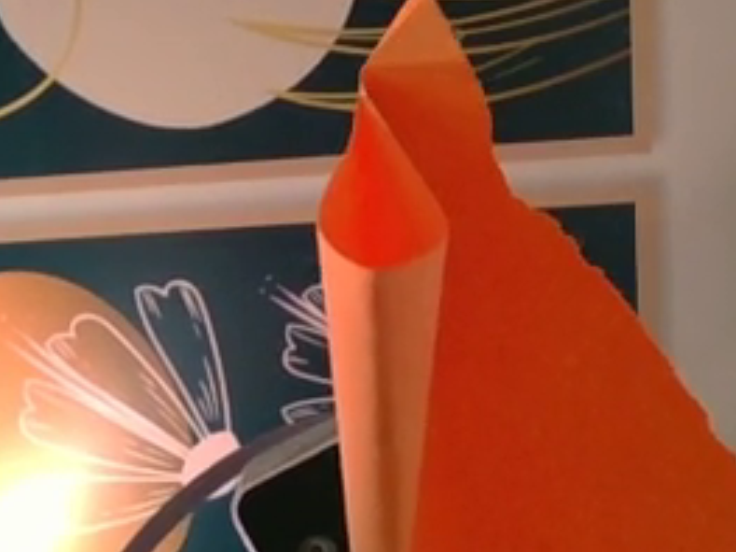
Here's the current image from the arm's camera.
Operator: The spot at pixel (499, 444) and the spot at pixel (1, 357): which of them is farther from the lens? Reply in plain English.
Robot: Looking at the spot at pixel (499, 444) and the spot at pixel (1, 357), the one further back is the spot at pixel (1, 357).
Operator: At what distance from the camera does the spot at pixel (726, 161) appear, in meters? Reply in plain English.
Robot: The distance between the lens and the spot at pixel (726, 161) is 0.690 meters.
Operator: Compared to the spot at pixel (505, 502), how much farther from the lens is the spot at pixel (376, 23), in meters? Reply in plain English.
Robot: Depth-wise, the spot at pixel (376, 23) exceeds the spot at pixel (505, 502) by 0.562 meters.
